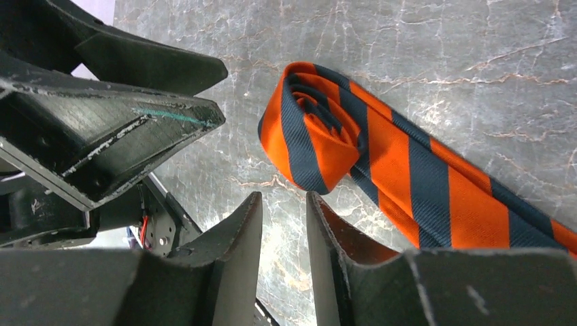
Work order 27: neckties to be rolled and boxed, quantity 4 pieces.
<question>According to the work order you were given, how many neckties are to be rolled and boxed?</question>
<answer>4 pieces</answer>
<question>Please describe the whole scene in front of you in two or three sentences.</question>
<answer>A striped orange and dark navy strip of fabric that looks like a necktie lies on a grey, veined surface, with one end loosely rolled up. Black gripper fingers point in from the bottom edge, and another black mechanical gripper reaches in from the left.</answer>
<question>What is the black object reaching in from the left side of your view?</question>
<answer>Another robot gripper</answer>
<question>From where this photo was taken, how far away is the small loose roll near x=316, y=132? [cm] Return JSON.</question>
<answer>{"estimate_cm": 15.4}</answer>
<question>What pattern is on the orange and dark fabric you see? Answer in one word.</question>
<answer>Stripes</answer>
<question>Depth estimate for the flat remainder near x=435, y=190, please. [cm] Return JSON.</question>
<answer>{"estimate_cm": 14.8}</answer>
